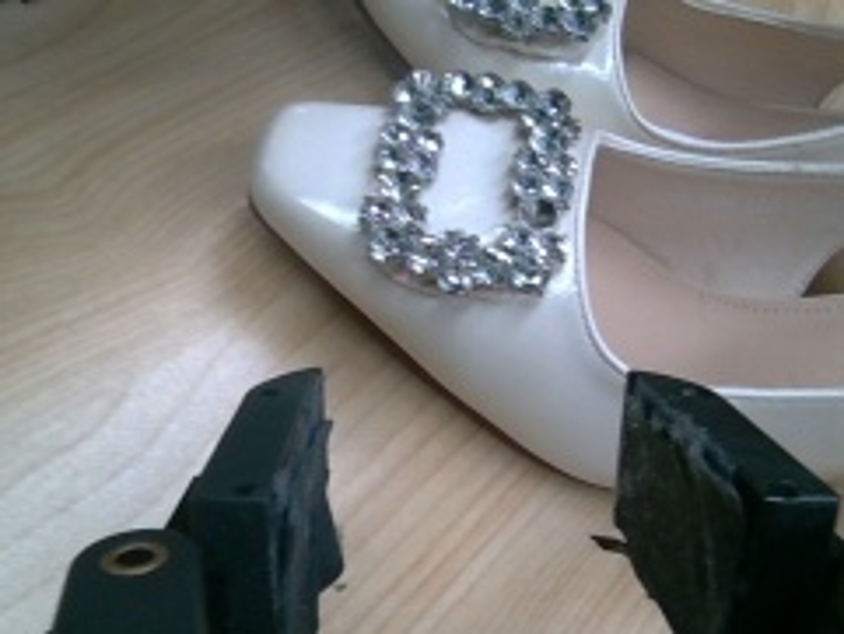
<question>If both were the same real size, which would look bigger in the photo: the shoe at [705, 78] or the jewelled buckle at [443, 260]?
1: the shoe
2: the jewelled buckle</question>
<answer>2: the jewelled buckle</answer>
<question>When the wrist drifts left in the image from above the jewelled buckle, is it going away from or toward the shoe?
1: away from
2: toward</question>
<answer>1: away from</answer>
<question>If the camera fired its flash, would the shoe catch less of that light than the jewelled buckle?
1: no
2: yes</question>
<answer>2: yes</answer>
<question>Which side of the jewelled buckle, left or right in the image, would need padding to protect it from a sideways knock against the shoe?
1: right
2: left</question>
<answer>1: right</answer>
